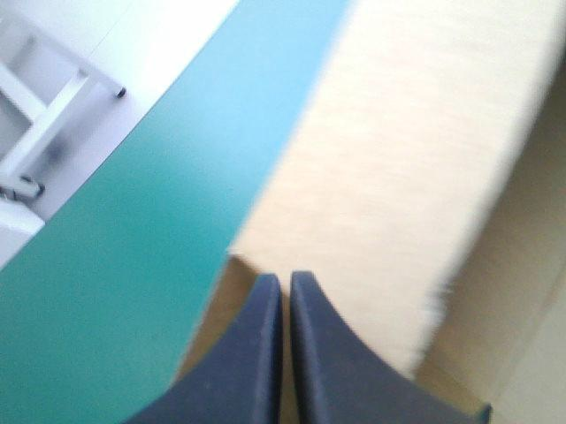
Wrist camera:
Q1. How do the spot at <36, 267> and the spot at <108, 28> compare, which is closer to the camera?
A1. The spot at <36, 267> is in front.

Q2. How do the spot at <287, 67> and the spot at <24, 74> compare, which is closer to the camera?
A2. The spot at <287, 67> is in front.

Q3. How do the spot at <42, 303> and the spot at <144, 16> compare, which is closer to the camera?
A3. The spot at <42, 303> is in front.

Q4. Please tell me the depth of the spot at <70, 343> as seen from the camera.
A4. Looks like 502 mm.

